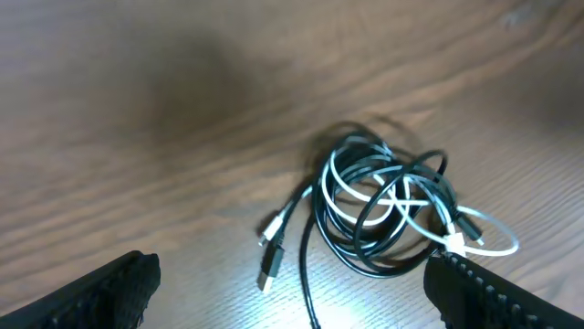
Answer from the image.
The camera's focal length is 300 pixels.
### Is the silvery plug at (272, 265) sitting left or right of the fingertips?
left

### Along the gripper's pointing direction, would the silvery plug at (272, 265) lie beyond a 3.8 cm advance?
yes

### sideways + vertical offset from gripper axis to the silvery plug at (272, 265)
left: 1.5 cm and down: 8.5 cm

